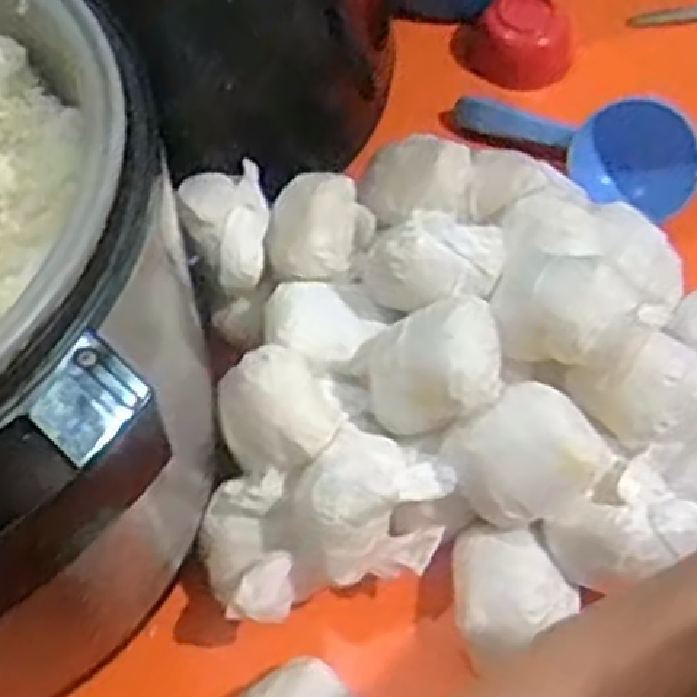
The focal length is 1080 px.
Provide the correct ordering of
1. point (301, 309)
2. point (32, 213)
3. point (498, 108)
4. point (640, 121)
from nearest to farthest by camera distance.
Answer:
1. point (32, 213)
2. point (301, 309)
3. point (640, 121)
4. point (498, 108)

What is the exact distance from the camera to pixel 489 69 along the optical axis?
0.986 meters

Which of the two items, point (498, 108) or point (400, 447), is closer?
point (400, 447)

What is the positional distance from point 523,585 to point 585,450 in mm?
88

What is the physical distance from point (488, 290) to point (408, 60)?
322 millimetres

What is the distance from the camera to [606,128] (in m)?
0.809

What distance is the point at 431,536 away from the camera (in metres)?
0.652

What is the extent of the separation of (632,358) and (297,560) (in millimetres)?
240

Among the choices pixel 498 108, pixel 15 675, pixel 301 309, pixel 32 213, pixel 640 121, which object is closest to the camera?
pixel 32 213

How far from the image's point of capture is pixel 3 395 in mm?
410

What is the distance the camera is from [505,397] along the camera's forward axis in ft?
2.140

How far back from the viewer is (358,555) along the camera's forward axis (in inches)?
25.22

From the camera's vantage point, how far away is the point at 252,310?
756mm

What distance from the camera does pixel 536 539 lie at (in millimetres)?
656

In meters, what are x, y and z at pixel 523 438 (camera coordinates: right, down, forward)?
(0.102, 0.053, 0.631)

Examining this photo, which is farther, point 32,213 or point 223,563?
point 223,563

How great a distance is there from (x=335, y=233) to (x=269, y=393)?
125mm

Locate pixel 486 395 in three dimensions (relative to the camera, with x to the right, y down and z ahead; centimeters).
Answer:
(8.1, 2.7, 63.3)

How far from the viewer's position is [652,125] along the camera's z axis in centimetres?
80.8

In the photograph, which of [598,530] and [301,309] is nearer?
[598,530]

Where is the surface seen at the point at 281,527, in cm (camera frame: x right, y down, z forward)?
(-4.1, 11.1, 66.8)

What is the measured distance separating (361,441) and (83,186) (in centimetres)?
27.1
